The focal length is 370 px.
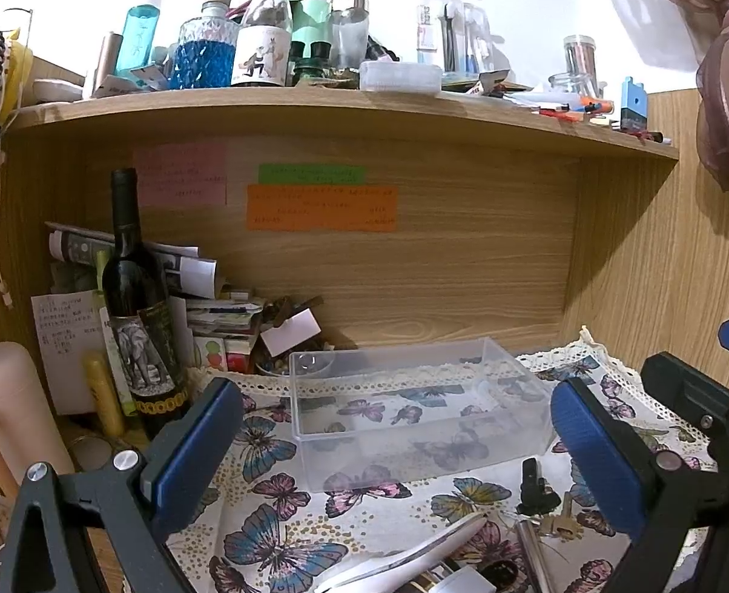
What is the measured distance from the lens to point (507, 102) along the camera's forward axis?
28.3 centimetres

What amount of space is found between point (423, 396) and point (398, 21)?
53.9 cm

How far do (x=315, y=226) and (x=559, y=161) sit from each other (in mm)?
406

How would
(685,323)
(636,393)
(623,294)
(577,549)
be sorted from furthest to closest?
(623,294) → (636,393) → (685,323) → (577,549)

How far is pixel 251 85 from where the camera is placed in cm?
27.1

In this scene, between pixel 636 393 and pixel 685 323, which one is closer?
pixel 685 323

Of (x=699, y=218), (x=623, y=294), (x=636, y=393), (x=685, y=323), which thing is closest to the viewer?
(x=699, y=218)

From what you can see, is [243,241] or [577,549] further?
[243,241]

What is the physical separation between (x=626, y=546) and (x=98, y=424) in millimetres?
573

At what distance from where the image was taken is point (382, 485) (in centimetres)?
32.0

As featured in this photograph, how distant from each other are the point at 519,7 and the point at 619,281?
0.489 m

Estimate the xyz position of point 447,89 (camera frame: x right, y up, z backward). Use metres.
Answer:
(0.073, 0.189, -0.297)

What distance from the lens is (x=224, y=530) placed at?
251mm

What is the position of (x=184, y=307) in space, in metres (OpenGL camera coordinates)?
(-0.195, -0.014, -0.369)

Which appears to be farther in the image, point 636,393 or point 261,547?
point 636,393

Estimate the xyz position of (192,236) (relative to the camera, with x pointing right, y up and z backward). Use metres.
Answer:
(-0.240, 0.080, -0.474)

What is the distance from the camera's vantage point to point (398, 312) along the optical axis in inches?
21.98

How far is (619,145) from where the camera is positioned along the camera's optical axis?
0.306 m

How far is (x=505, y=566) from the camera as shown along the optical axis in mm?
205

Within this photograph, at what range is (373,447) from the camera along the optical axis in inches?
11.75

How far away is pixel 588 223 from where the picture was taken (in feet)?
1.716

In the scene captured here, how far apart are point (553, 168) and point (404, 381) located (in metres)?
0.412

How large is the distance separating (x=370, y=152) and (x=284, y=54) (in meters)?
0.221
